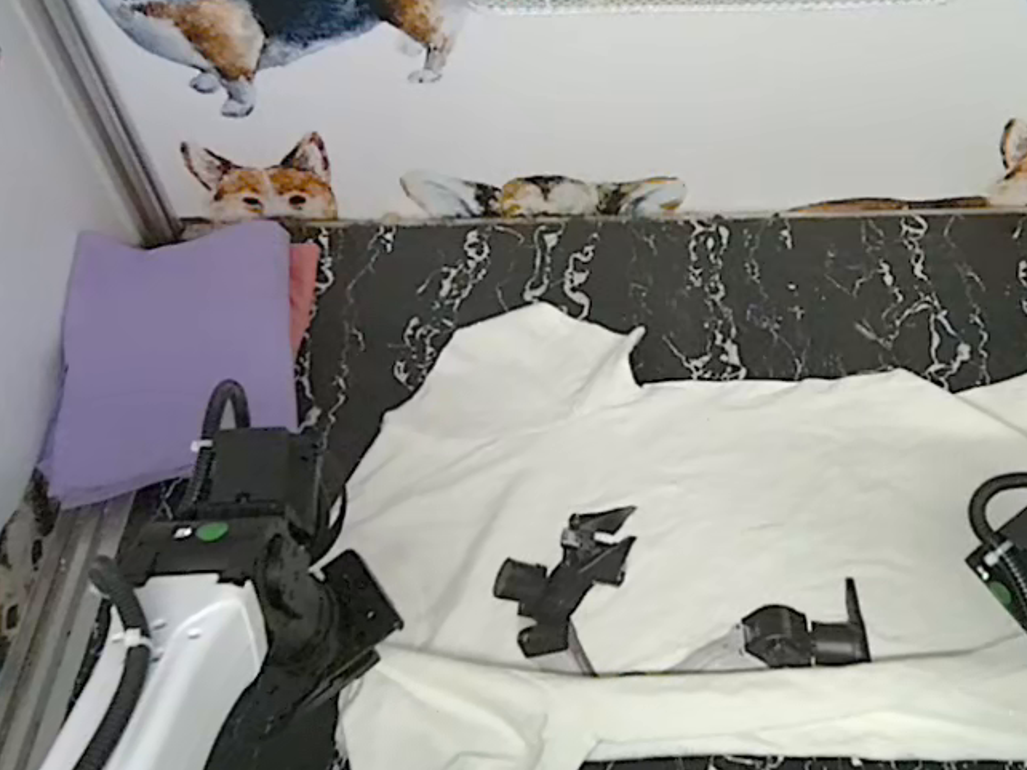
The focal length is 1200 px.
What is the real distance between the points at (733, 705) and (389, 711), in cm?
24.6
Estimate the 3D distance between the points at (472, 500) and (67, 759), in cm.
55.5
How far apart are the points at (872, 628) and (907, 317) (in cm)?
33.4
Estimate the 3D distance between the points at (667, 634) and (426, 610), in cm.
19.5
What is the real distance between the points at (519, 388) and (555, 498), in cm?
13.1
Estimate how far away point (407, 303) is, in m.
1.183
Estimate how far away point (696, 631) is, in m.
0.946
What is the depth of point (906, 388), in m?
1.100
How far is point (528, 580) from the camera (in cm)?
97.6
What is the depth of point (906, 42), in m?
1.124
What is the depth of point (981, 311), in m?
1.163
